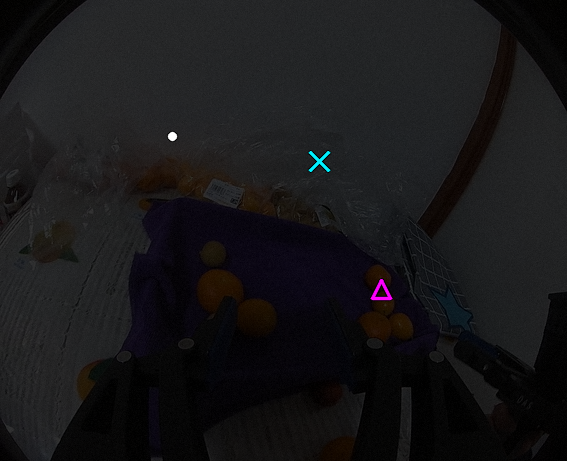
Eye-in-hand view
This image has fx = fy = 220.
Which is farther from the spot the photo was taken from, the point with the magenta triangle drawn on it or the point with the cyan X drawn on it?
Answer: The point with the cyan X drawn on it.
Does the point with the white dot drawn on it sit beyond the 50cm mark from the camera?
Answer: No.
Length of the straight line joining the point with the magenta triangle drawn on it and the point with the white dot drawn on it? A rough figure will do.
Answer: 44cm.
